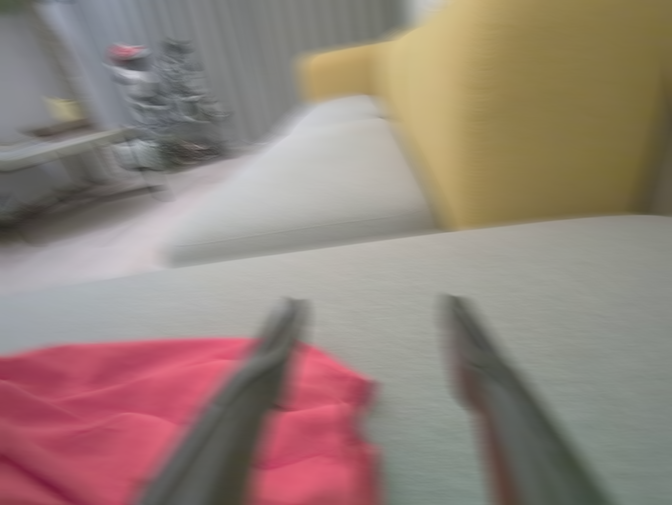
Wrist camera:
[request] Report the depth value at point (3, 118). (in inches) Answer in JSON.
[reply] {"answer_in": 102.7}
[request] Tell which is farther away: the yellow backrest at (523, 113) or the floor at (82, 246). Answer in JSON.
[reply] {"answer": "floor"}
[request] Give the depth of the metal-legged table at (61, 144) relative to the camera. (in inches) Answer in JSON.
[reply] {"answer_in": 77.8}
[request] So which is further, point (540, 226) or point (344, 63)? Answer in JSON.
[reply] {"answer": "point (344, 63)"}
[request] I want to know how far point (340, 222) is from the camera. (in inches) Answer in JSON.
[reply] {"answer_in": 25.4}
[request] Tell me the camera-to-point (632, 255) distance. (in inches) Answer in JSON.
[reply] {"answer_in": 12.3}
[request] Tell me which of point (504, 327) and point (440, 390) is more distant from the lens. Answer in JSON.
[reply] {"answer": "point (504, 327)"}
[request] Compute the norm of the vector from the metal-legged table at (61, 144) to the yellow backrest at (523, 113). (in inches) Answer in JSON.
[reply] {"answer_in": 91.0}
